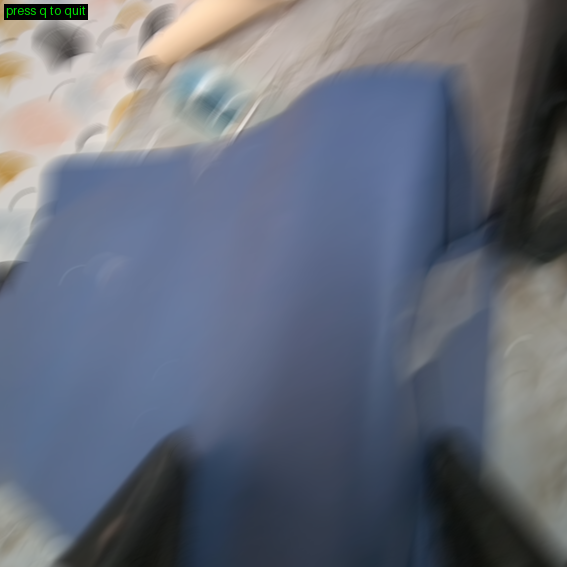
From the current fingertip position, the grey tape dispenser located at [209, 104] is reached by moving 0.061 m left, 0.049 m up and 0.191 m forward.
